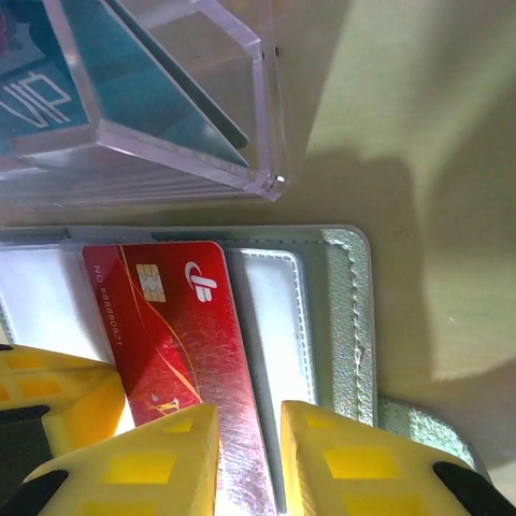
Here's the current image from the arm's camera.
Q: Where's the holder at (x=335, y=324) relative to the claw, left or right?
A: Right, as far as I can tell.
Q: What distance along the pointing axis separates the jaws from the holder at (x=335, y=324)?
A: 0.009 meters from the fingertips.
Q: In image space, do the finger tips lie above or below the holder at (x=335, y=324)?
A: The finger tips appear below the holder at (x=335, y=324) in the picture.
